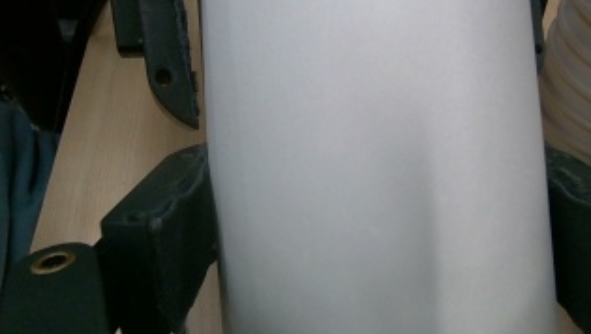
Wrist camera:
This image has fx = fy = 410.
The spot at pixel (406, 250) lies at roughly 2.6 inches from the camera.
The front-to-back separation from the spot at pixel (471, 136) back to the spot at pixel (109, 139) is 8.3 inches.
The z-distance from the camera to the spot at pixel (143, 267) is 2.7 inches.
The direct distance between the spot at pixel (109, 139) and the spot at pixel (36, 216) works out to 2.4 inches.
